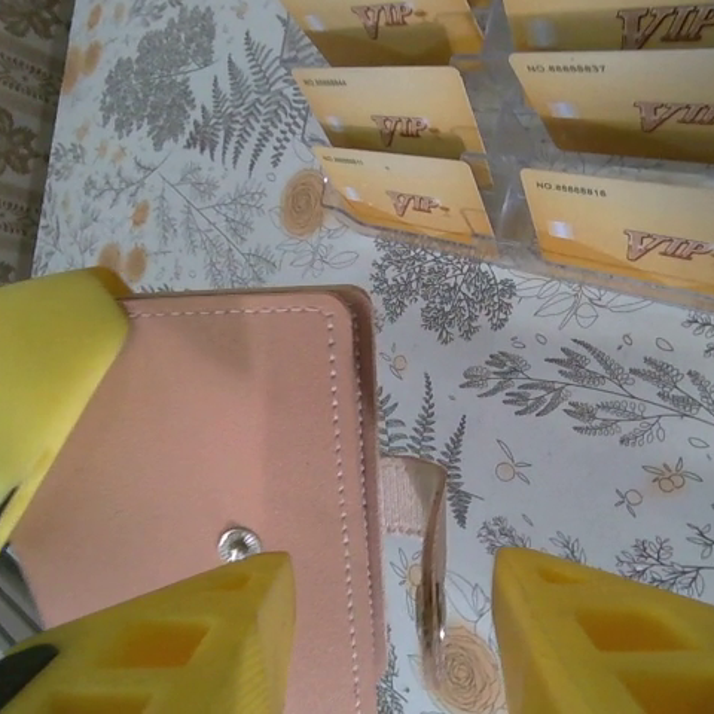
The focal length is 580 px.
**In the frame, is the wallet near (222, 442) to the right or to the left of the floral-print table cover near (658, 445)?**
left

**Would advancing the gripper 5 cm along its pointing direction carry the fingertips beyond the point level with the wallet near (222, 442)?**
Yes.

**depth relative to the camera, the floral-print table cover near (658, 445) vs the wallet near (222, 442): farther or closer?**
farther

